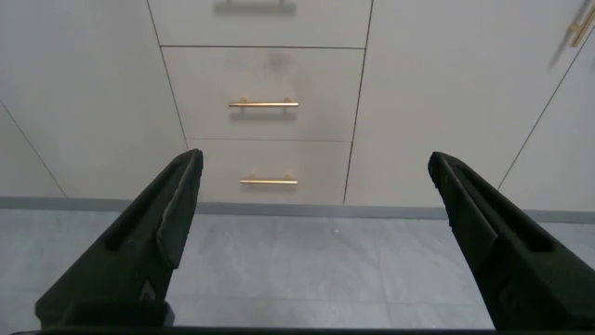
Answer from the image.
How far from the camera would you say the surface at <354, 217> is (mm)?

936

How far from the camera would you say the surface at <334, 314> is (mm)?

742

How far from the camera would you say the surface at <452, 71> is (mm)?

649

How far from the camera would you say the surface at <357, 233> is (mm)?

890

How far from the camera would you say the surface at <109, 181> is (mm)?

900

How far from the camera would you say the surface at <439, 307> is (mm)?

752

